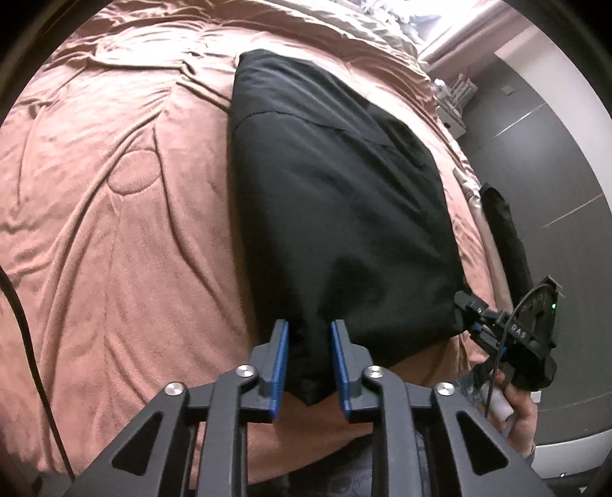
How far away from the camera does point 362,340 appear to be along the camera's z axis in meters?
0.131

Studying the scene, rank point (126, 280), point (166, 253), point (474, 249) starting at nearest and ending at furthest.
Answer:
point (126, 280) → point (166, 253) → point (474, 249)

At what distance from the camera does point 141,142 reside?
0.165 m

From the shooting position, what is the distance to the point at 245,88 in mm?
192

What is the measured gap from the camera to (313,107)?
0.192 metres

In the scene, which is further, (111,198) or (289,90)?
(289,90)

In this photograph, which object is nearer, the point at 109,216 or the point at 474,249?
the point at 109,216

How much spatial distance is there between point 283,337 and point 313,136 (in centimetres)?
15.8

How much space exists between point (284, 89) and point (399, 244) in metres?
0.190

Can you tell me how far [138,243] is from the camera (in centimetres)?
14.3

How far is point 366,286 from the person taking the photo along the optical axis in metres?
0.144

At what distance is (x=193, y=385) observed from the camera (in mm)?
130

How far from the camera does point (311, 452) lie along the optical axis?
0.484 feet

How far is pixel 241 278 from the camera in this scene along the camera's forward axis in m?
0.174

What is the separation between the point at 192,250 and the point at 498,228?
0.573 metres

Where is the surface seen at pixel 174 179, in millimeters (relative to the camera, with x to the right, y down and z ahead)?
(-114, -73, 171)

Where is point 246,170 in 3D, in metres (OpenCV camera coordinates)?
(-0.042, -0.065, 0.151)

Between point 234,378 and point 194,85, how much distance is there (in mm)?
341

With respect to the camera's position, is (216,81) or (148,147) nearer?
(148,147)

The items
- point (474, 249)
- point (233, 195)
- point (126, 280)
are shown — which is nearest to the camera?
point (126, 280)

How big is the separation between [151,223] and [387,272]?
0.181 meters

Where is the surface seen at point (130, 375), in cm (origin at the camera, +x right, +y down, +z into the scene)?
(-11.7, 7.4, 11.0)

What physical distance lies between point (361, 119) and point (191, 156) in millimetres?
188
